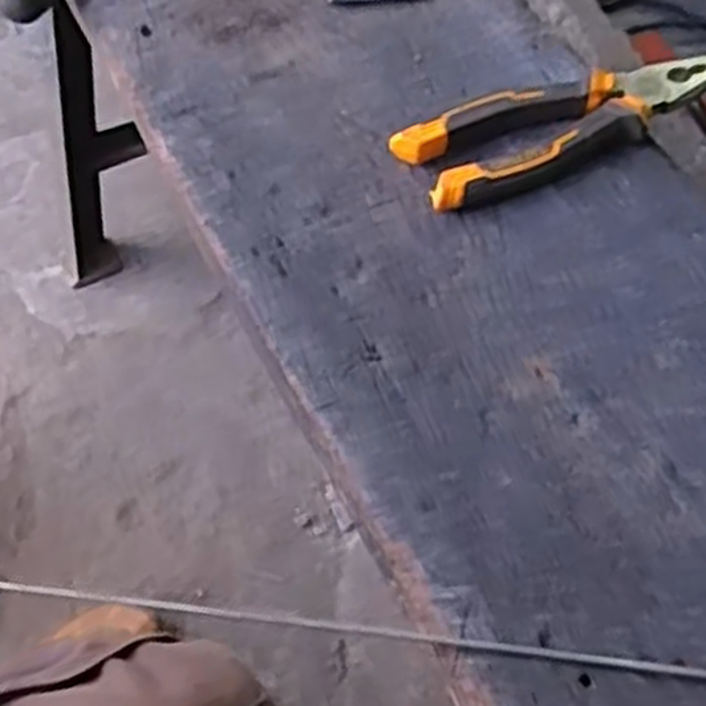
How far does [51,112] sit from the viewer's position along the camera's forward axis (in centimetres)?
111.0

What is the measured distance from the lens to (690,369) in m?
0.470

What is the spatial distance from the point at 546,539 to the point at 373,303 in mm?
141

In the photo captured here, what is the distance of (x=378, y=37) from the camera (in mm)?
596

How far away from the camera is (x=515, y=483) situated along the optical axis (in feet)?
1.452

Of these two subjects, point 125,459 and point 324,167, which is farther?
point 125,459

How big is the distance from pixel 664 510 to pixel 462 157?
212 mm

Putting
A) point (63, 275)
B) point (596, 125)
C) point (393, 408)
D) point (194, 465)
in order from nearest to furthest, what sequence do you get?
point (393, 408)
point (596, 125)
point (194, 465)
point (63, 275)

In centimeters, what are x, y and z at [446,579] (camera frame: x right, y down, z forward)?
(3.9, 9.3, 42.0)

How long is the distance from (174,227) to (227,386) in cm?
20.1

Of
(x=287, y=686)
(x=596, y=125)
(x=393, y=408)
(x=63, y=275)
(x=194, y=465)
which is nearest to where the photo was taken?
(x=393, y=408)

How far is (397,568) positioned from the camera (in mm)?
425

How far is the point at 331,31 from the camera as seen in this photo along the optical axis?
23.60 inches

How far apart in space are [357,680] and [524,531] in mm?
409

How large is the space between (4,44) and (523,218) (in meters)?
0.880

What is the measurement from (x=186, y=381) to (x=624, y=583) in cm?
59.0

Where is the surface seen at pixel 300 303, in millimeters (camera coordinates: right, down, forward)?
(-26, -24, 493)

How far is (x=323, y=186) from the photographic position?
1.742ft

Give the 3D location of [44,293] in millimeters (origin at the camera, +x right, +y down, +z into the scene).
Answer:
(-299, -58, 988)

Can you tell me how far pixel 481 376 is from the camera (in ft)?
1.552

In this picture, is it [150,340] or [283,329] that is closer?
[283,329]

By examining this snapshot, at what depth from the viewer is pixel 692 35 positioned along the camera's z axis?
1594 mm

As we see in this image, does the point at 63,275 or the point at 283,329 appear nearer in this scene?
the point at 283,329
